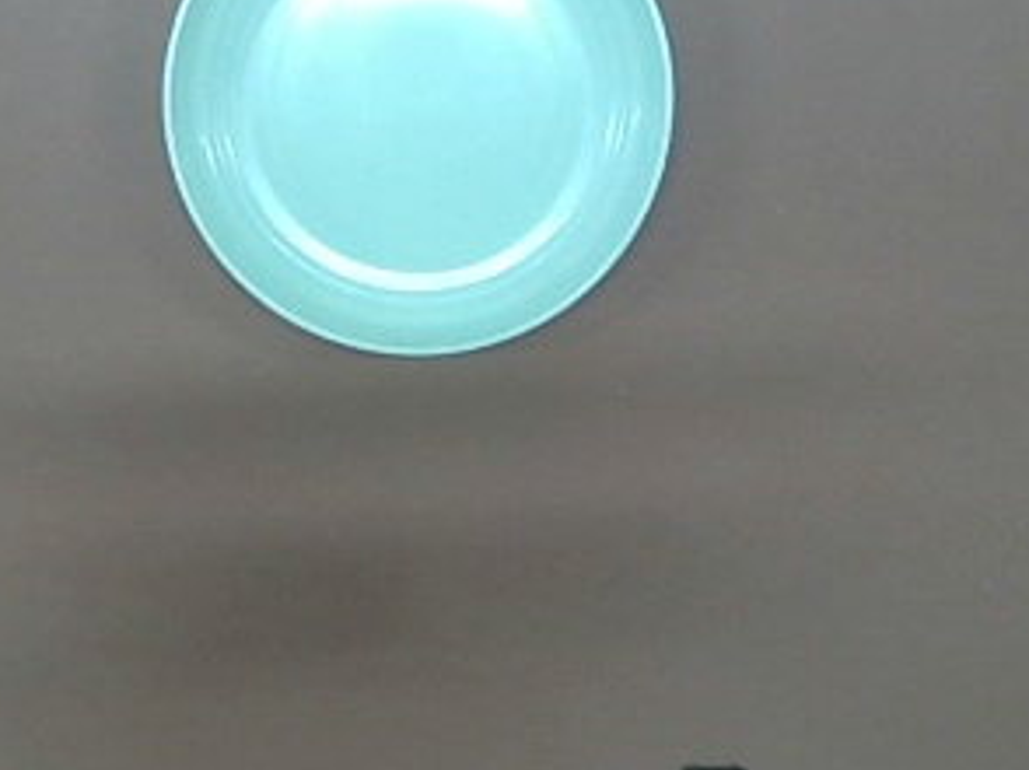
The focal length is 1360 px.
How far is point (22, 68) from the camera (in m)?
0.550
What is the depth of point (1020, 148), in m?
0.548
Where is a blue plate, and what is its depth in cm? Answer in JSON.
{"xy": [414, 75], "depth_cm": 54.2}
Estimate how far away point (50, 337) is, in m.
0.565
